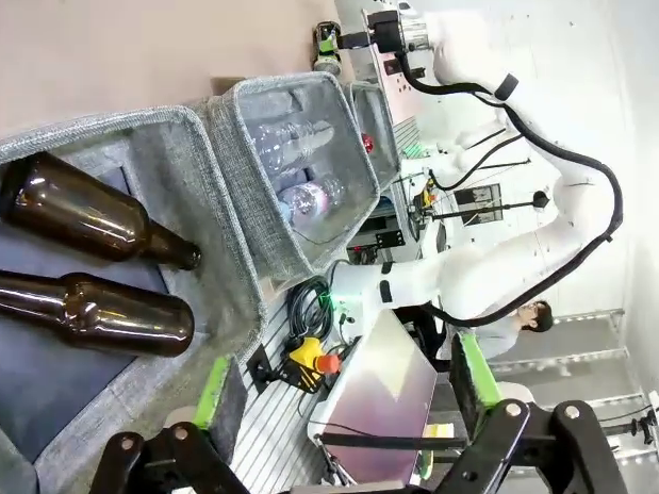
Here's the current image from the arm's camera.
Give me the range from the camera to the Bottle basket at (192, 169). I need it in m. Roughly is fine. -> 0.32 m
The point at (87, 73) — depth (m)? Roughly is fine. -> 0.27 m
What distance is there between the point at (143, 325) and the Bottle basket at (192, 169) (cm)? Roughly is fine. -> 14 cm
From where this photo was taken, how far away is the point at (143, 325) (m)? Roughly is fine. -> 0.26 m
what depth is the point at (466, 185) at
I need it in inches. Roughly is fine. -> 106 in
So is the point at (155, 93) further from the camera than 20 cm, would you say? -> yes
